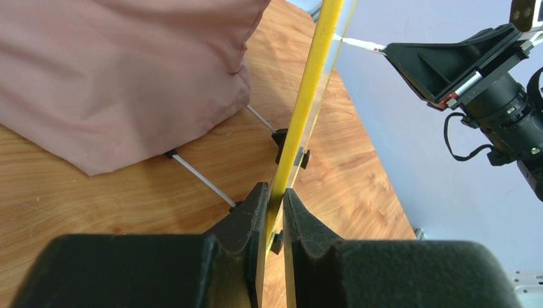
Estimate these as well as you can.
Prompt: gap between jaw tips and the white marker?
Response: 0.250 metres in a straight line.

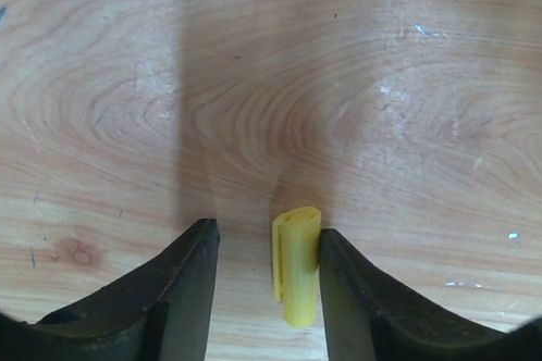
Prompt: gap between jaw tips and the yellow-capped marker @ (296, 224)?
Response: 0.012 metres in a straight line.

